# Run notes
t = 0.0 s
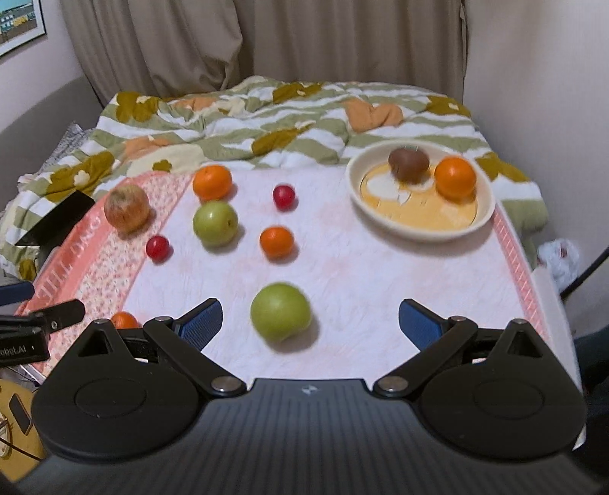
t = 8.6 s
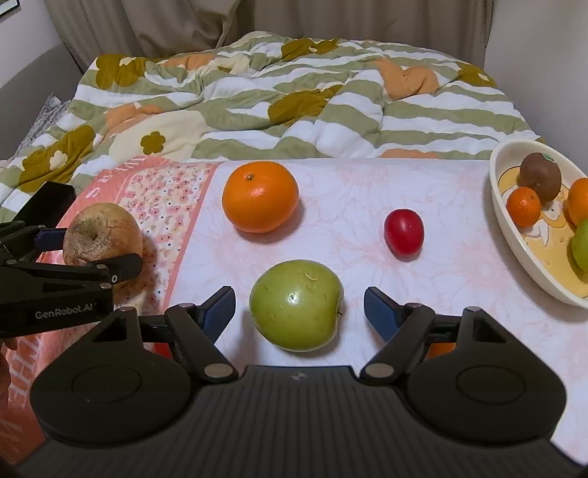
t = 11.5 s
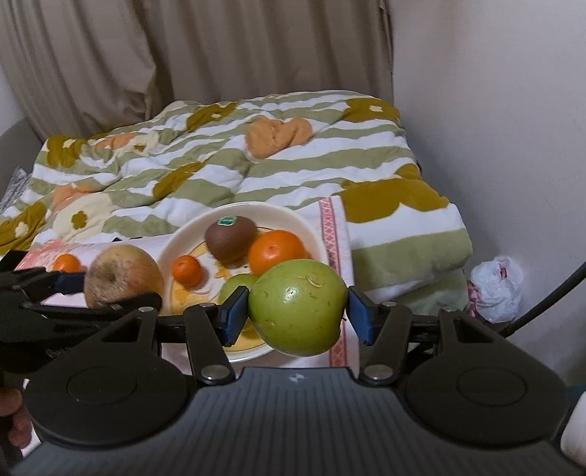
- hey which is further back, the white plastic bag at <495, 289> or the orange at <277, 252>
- The white plastic bag.
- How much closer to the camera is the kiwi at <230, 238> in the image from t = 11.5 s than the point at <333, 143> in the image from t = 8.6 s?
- 20 cm.
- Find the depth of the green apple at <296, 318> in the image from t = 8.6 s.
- Around 11 cm.
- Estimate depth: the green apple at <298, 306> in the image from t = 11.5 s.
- Around 12 cm.
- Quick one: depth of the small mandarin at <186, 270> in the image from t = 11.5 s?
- Around 29 cm.
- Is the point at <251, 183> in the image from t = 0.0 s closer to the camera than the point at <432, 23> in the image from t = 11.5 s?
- Yes.
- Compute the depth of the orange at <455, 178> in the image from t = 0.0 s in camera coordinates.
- Around 32 cm.
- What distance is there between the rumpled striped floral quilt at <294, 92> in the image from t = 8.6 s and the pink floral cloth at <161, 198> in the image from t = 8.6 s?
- Around 57 cm.
